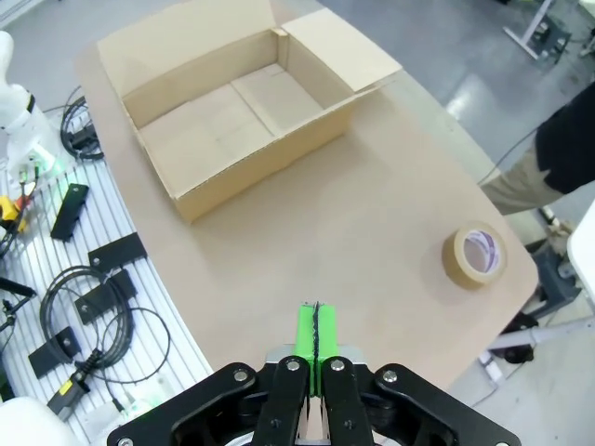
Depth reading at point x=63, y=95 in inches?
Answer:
68.7 inches
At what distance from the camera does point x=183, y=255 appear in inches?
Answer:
21.0 inches
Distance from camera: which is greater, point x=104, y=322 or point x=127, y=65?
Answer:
Point x=104, y=322
